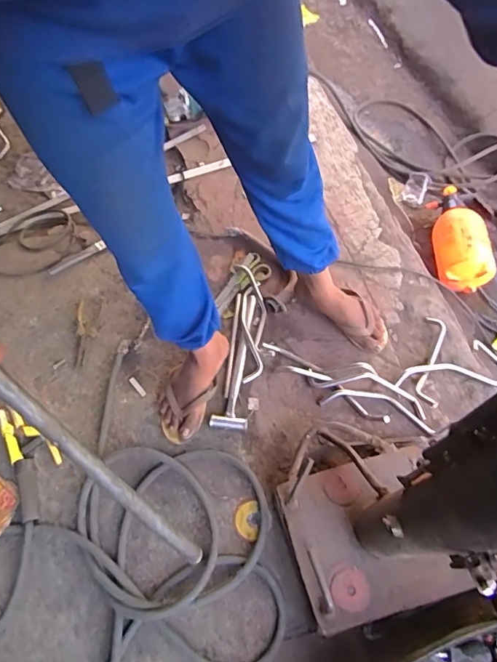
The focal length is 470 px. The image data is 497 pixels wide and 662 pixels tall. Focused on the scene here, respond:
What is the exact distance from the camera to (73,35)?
1.379ft

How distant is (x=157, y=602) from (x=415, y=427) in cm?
57.0

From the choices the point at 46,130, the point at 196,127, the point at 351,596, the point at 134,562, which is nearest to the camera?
the point at 46,130

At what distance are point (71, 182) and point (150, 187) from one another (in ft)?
0.316

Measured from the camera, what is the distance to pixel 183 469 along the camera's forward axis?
2.931 ft

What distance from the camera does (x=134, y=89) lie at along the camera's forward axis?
51.2 cm

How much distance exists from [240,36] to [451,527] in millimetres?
551

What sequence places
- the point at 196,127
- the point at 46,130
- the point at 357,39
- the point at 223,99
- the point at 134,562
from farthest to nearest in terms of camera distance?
1. the point at 357,39
2. the point at 196,127
3. the point at 134,562
4. the point at 223,99
5. the point at 46,130

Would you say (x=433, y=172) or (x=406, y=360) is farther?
(x=433, y=172)

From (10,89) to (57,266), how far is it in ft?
2.407

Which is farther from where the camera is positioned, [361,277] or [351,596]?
[361,277]

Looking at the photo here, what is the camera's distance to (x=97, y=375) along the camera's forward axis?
1.018m

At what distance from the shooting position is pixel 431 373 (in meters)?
0.978

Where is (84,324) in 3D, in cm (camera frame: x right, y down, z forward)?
(-37.6, -1.4, 106.8)

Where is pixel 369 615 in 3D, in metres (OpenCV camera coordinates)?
(0.188, 0.444, 0.713)

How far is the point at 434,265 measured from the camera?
1.240m

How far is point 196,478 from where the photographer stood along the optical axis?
88.8cm

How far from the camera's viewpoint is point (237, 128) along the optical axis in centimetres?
61.1

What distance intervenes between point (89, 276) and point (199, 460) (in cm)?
54.2

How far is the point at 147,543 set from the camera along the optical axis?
84.0 centimetres

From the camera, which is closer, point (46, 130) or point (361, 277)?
point (46, 130)

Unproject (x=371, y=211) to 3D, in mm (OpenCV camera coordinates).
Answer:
(319, -310, 1215)

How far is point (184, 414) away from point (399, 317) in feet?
1.739
